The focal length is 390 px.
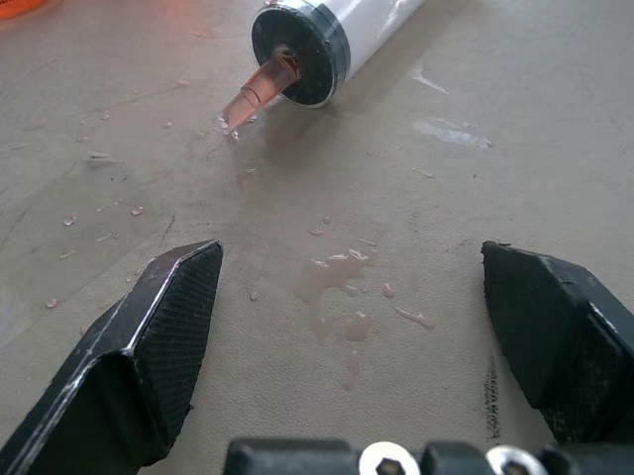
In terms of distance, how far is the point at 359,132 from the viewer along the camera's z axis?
13.4 cm

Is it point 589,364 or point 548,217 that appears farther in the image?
point 548,217

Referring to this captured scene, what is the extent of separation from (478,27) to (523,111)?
0.155 feet

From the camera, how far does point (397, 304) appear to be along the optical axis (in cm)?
10.4

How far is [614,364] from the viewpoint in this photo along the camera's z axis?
60mm

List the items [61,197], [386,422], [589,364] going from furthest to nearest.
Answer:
[61,197], [386,422], [589,364]

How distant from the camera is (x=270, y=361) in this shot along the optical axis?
0.316ft

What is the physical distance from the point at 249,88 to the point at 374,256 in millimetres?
65

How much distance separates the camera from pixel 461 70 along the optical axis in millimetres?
147

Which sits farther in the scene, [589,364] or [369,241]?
[369,241]

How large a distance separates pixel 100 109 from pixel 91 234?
0.056m

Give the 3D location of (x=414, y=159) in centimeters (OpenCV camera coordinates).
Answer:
(3.3, -2.6, 12.8)

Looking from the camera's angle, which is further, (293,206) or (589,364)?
(293,206)

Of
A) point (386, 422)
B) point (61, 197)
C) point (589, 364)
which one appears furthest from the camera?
point (61, 197)

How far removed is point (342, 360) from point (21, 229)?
0.339ft

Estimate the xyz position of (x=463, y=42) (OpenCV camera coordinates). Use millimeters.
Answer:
(60, -78, 154)

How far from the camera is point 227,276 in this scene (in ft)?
0.359

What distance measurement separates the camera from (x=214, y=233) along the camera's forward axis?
11.9 centimetres

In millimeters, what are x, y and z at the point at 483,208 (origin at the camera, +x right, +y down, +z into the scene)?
(51, -9, 117)

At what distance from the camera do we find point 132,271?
0.110 m

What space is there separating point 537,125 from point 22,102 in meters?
0.189

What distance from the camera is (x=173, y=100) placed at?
145 mm

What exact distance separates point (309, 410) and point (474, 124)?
0.107 metres
